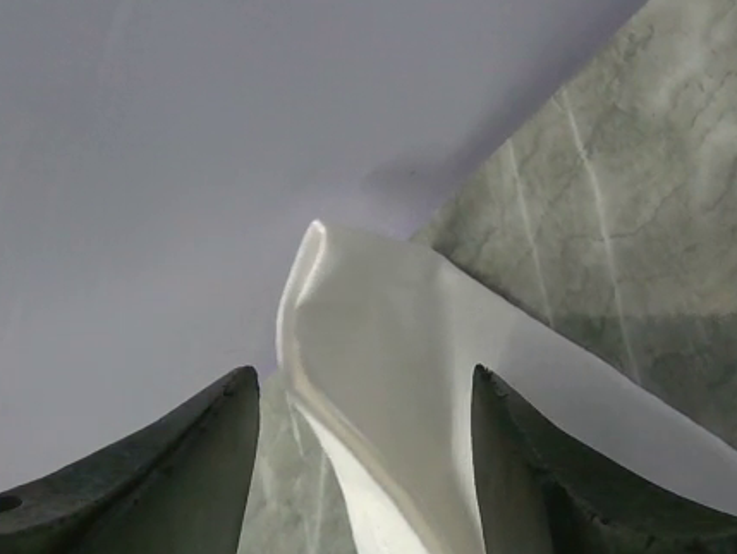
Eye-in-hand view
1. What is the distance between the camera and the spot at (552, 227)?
I'd say 144 mm.
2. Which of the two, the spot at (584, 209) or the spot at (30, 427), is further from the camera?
The farther one is the spot at (30, 427).
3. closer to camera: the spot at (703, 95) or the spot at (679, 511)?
the spot at (679, 511)
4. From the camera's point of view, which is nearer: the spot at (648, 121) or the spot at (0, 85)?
That's the spot at (0, 85).
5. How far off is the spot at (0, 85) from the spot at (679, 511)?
That's roughly 109 mm.
